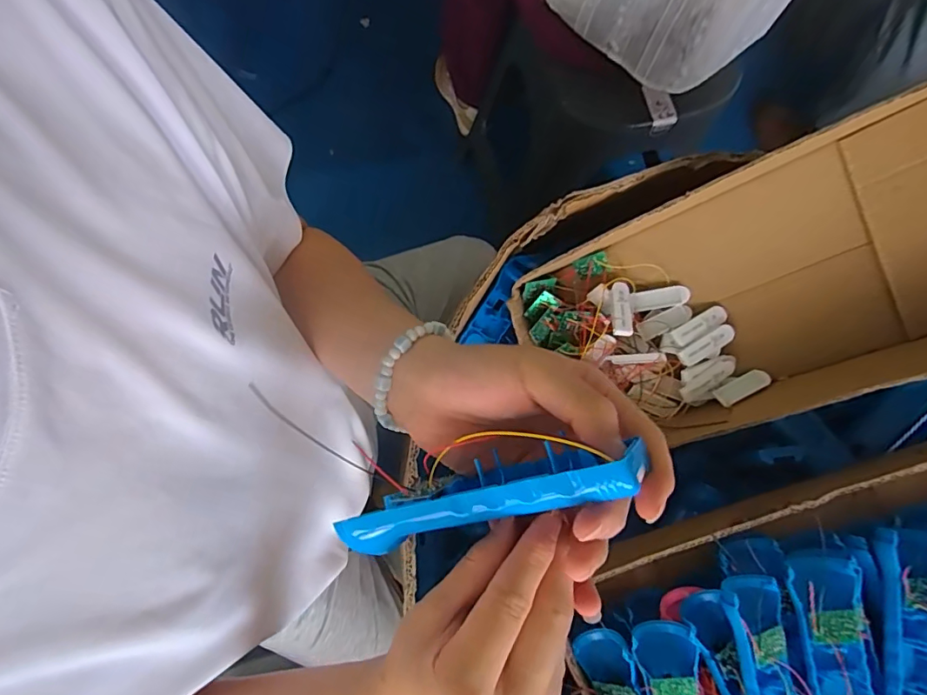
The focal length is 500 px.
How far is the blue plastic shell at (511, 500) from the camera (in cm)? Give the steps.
Opposite edges: (334, 527), (650, 458)
Physical span ≈ 15.3 cm
Span in the image = sqrt((650 - 334)^2 + (527 - 458)^2) = 323 px
Depth = focal length * physical span / span in the image = 500 * 15.3 / 323 = 23.7 cm
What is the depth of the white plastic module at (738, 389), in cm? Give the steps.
Opposite edges: (715, 401), (767, 373)
Physical span ≈ 6.2 cm
Span in the image = sqrt((767 - 715)^2 + (401 - 373)^2) = 59 px
Depth = focal length * physical span / span in the image = 500 * 6.2 / 59 = 52.5 cm
